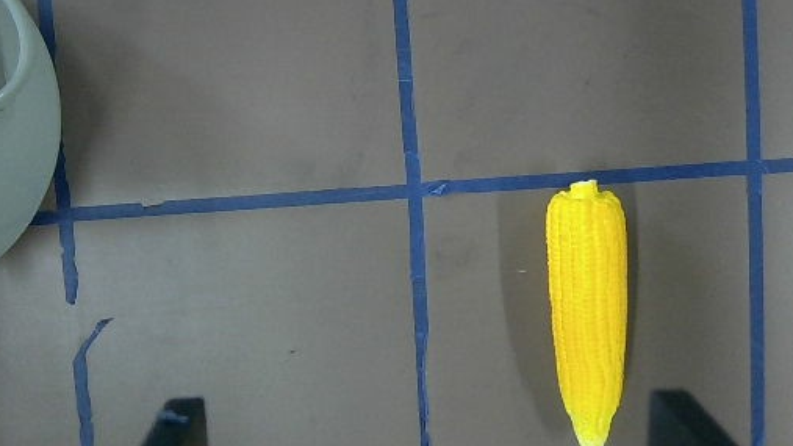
**Question:** I need the distance between the fingertips and the corn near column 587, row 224.
A: 32.6 cm B: 15.1 cm
**Answer:** A: 32.6 cm

